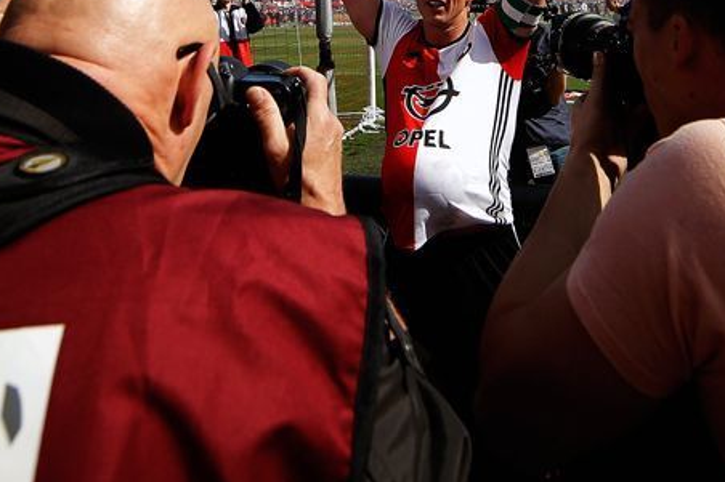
How far back from the lens is the black camera at (243, 135)? -> 767mm
